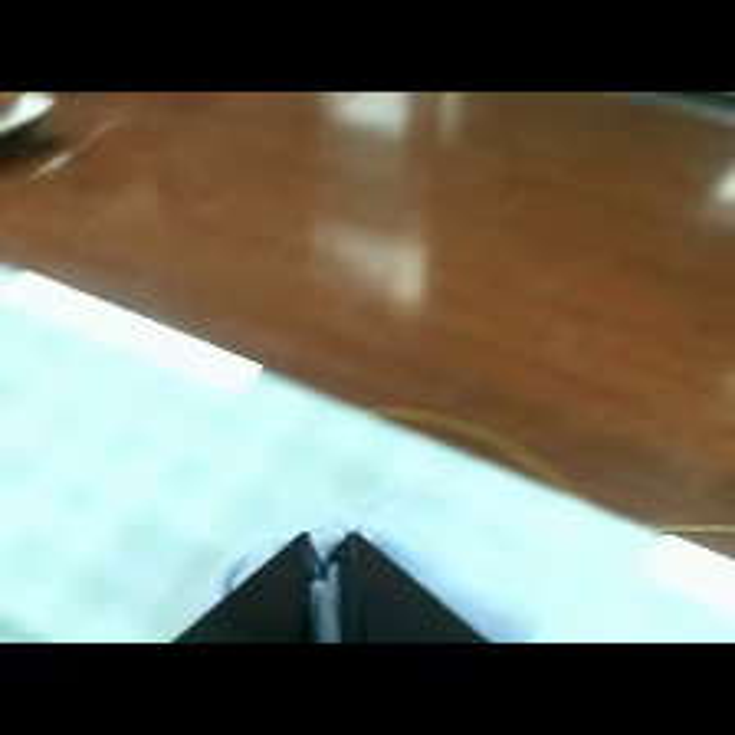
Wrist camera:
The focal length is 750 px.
Query: Guess how far the spot at <356, 510> is from the lens. I need it in inches. Format: JSON
Result: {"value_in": 29.1}
Query: please estimate depth for the spot at <277, 615>
I need it in inches. Format: JSON
Result: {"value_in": 5.6}
Query: Looking at this photo, what's the depth of the spot at <392, 608>, in inches? Format: JSON
Result: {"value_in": 5.7}
Query: Is it the spot at <21, 211> or the spot at <378, 595> that's closer to the camera? Format: JSON
Result: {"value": "spot at <378, 595>"}
Query: How far are the spot at <287, 611> and the spot at <21, 211> from each other, in inches? Format: JSON
Result: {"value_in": 40.5}
Query: Tell me how far into the scene the spot at <287, 611> sits, measured from the camera. I need it in inches. Format: JSON
Result: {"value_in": 5.7}
Query: What distance separates the spot at <385, 579> from the camera, in inches? Format: JSON
Result: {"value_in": 6.3}
Query: Straight-line distance, the spot at <385, 579> to the spot at <378, 595>, in inches? Format: JSON
Result: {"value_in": 0.3}
